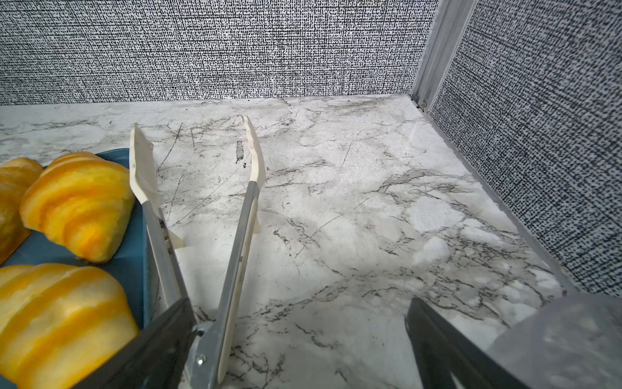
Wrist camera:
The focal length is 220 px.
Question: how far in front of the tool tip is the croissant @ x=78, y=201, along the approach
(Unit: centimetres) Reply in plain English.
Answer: In the pointing direction, the distance still to close between the jaws and the croissant @ x=78, y=201 is 9.4 cm.

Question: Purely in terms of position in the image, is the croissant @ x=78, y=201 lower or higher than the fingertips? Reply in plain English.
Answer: The croissant @ x=78, y=201 is higher in the image.

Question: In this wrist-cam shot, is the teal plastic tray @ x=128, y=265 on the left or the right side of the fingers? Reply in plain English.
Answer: In this image, the teal plastic tray @ x=128, y=265 sits on the gripper's left.

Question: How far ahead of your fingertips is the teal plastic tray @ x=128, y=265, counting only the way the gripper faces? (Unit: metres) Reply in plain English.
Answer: Only counting the approach direction, the teal plastic tray @ x=128, y=265 is forward of the fingertip plane by 0.075 m.

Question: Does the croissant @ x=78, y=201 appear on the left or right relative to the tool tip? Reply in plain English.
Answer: To line up with the croissant @ x=78, y=201, the gripper must shift left.

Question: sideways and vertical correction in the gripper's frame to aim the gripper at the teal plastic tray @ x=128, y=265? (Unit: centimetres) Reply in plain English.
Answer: The in-plane displacement from the gripper axis to the teal plastic tray @ x=128, y=265 amounts to 14.3 cm left and 4.9 cm down.

